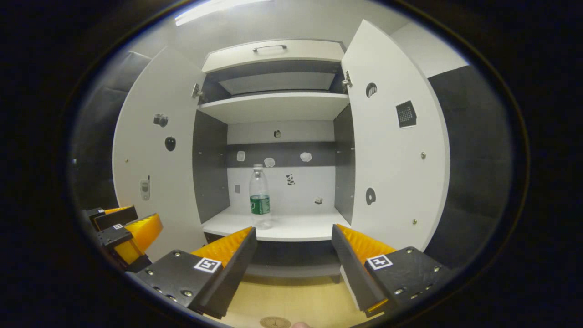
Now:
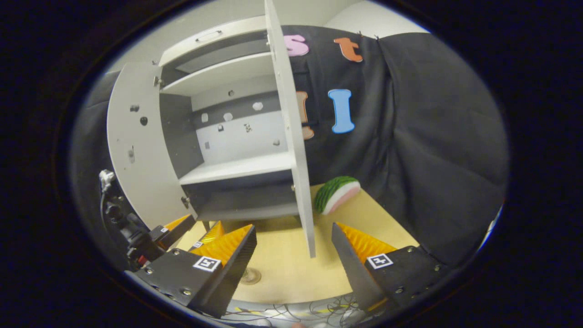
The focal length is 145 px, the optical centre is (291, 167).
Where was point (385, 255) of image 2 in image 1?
on the gripper
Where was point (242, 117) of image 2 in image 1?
[286, 166]
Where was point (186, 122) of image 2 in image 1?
[218, 156]
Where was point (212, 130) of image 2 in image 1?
[248, 172]
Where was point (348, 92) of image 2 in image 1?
hidden
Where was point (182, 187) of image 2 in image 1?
[205, 235]
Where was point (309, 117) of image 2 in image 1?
hidden
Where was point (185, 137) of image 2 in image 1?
[213, 173]
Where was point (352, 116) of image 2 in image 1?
hidden
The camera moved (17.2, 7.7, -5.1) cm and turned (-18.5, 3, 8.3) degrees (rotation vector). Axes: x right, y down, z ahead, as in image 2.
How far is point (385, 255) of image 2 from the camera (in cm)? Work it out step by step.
In image 1: it moves with the camera, so can't triangulate
Depth by eye ≈ 6.4 cm
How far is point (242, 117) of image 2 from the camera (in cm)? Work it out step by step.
In image 1: (286, 166)
Lens distortion: too large to triangulate
Depth by eye ≈ 64.5 cm
